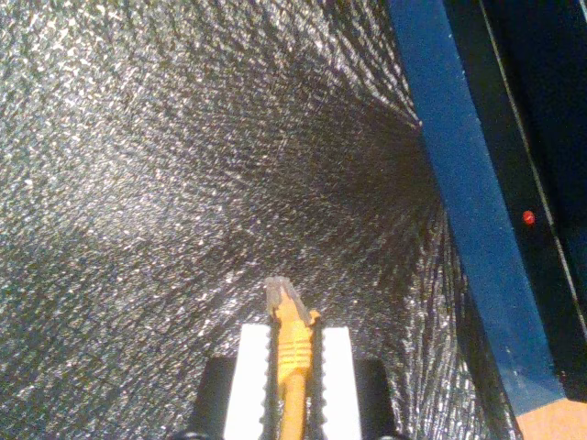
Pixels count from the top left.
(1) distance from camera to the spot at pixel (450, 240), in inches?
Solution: Approximately 15.8 inches
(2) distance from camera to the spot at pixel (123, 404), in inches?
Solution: Approximately 12.8 inches
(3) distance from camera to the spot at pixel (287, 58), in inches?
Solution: Approximately 15.4 inches
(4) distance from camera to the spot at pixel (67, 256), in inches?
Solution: Approximately 12.9 inches
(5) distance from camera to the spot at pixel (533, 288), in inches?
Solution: Approximately 17.7 inches
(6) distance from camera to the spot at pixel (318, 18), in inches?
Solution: Approximately 15.7 inches
